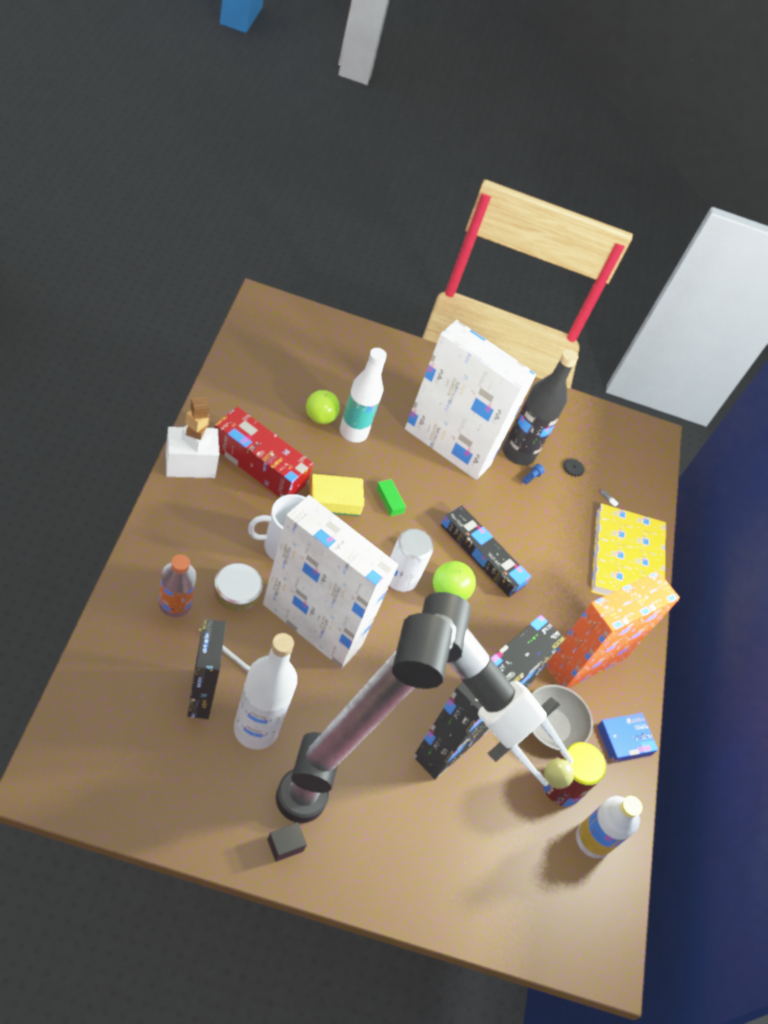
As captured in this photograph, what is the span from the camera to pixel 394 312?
3.661m

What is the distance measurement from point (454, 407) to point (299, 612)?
54.5cm

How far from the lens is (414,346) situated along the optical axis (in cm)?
237.7

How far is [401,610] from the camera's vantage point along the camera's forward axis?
1.963 metres

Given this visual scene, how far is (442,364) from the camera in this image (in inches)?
80.61

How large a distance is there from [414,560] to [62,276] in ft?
6.709

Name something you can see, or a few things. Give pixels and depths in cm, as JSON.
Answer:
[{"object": "bottle", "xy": [363, 399], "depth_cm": 207.0}]

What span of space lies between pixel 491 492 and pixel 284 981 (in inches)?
46.30

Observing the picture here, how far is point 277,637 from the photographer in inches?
60.20

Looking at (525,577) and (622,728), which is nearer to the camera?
(622,728)

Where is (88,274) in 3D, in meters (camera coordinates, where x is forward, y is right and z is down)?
(3.434, -0.963, -0.774)

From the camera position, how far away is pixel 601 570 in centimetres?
209.6

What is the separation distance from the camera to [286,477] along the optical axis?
78.49 inches

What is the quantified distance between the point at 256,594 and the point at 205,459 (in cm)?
29.4

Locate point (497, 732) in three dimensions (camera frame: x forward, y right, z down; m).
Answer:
(1.388, 0.149, 0.290)

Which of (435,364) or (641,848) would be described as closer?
(641,848)

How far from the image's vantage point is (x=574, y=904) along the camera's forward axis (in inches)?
67.43

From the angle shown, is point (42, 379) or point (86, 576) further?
point (42, 379)
